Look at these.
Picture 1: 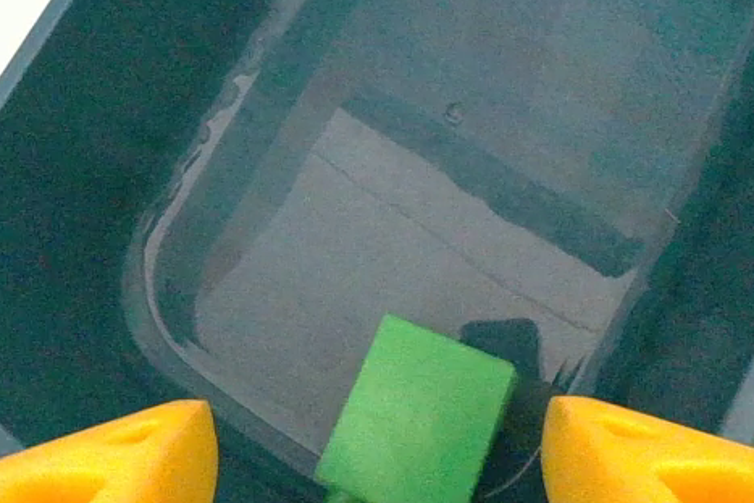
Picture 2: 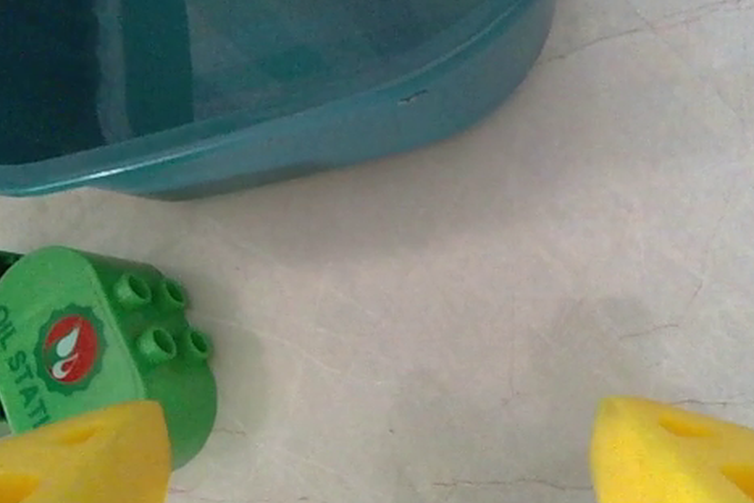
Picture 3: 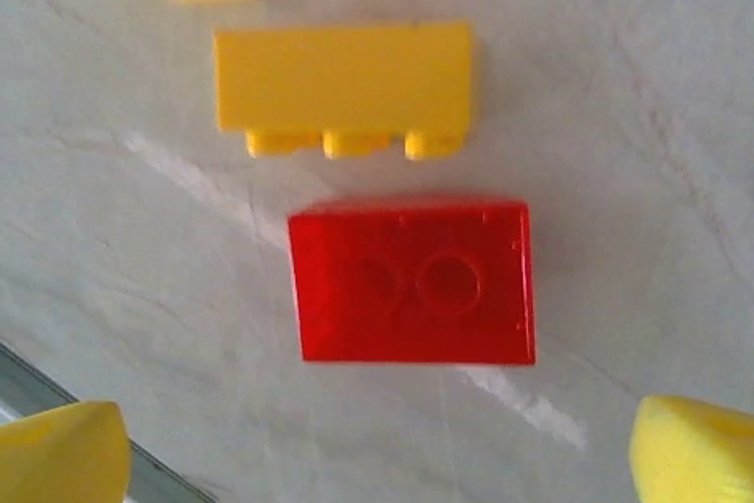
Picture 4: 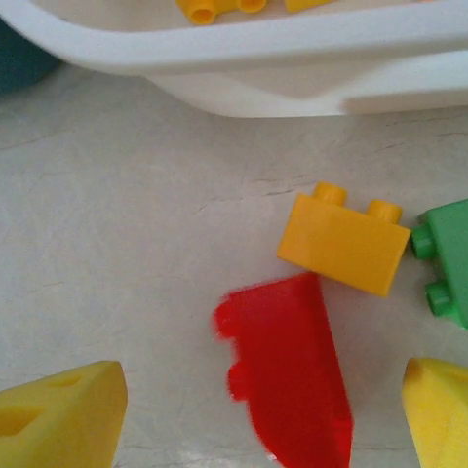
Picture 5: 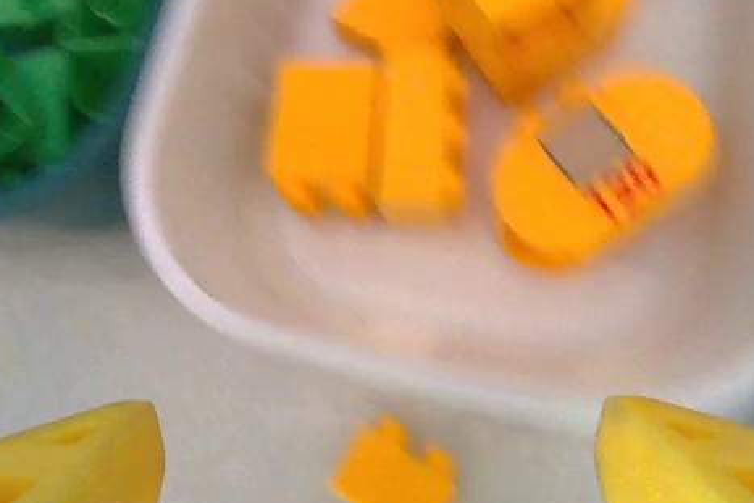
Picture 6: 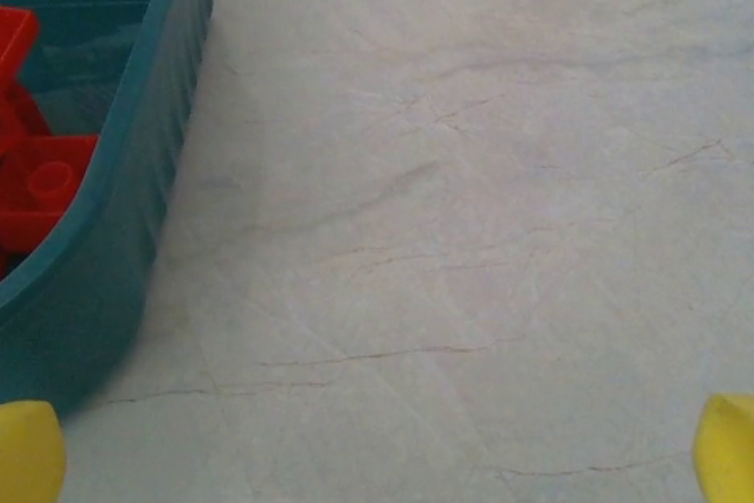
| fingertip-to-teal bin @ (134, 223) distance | 9.5 cm |
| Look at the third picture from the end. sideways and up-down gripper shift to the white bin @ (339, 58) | Right: 1.1 cm; up: 7.1 cm |
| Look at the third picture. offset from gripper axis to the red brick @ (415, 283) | Right: 0.8 cm; up: 0.1 cm |
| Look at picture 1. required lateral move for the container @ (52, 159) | Left |
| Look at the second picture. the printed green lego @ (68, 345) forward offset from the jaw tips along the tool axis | 5.4 cm |
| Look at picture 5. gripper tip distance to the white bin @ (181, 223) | 8.9 cm |
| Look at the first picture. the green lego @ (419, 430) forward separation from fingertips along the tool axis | 3.2 cm |
